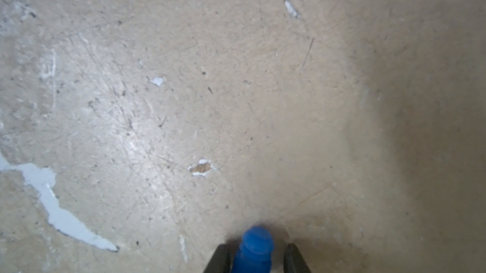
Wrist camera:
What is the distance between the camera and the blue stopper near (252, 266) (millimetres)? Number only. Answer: 87
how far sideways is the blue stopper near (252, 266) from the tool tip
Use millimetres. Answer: 2 left
